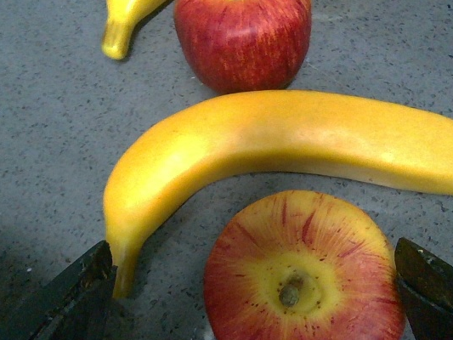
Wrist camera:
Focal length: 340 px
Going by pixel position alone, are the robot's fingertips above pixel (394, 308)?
Yes.
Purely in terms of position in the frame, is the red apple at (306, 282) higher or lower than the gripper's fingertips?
Lower.
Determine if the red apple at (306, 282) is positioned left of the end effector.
No.
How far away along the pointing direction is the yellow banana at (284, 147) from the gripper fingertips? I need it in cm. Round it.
Approximately 6 cm.
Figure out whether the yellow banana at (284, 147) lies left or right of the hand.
Right.
